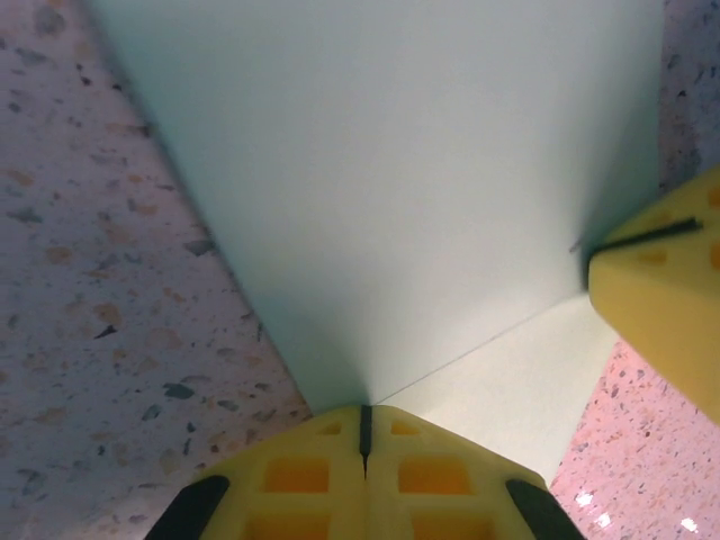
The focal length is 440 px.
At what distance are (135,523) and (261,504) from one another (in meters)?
0.043

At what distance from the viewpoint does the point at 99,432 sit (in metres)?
0.075

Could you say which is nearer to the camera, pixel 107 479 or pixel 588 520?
pixel 107 479

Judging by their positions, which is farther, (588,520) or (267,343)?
(588,520)

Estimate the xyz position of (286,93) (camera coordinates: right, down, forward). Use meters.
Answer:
(-0.012, -0.028, 0.069)

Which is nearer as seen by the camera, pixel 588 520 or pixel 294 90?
pixel 294 90

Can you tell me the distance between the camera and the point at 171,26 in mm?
61

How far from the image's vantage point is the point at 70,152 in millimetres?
61

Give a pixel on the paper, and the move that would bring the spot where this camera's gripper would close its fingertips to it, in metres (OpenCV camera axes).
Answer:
[428,169], offset (0.011, -0.053, -0.011)

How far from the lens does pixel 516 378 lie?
0.107 m

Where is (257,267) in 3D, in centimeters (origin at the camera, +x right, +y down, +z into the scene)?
(-1.8, 0.0, 7.6)

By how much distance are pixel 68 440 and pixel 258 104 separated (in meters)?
0.064

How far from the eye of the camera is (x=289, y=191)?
0.242ft

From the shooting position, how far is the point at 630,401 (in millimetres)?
128

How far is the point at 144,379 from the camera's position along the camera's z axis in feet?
0.245

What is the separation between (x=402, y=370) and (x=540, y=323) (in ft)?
0.121

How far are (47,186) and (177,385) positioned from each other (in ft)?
0.124

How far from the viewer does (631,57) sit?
9.1 centimetres
